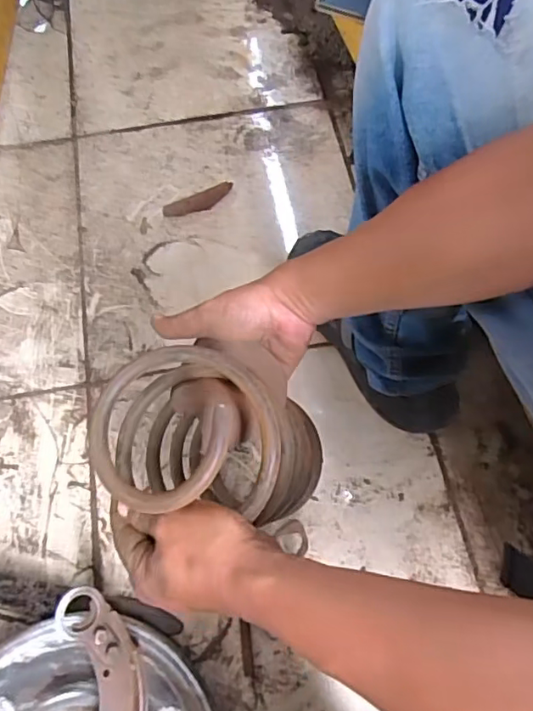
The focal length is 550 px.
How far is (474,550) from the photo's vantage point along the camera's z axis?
2.086 ft

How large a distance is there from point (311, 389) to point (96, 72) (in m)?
0.621

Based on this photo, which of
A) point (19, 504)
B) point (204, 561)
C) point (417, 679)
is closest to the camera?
point (417, 679)

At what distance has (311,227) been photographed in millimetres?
766

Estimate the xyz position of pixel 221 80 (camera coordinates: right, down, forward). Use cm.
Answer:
(-7.4, -45.0, 83.9)

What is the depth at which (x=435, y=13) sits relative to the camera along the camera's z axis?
33.1 cm

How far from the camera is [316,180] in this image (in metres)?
0.792

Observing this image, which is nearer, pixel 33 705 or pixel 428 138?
pixel 428 138

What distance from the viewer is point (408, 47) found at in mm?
356

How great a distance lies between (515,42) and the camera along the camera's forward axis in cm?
32.4

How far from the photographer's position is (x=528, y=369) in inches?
15.38

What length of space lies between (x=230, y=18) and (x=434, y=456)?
77.4cm

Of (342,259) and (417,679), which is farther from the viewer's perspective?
(342,259)

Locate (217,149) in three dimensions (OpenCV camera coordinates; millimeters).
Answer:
(-75, -316, 800)

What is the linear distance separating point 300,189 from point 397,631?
631 mm

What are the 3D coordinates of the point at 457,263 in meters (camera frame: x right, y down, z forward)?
(0.121, -0.061, 0.349)

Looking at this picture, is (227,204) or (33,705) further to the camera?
(227,204)

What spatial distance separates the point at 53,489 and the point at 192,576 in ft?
1.160

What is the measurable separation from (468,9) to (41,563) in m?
0.642

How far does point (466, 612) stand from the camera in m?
0.280

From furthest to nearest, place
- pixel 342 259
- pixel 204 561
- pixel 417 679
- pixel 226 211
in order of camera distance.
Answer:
pixel 226 211 → pixel 342 259 → pixel 204 561 → pixel 417 679

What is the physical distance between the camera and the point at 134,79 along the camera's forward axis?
0.834m

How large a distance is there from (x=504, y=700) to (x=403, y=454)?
1.401 ft
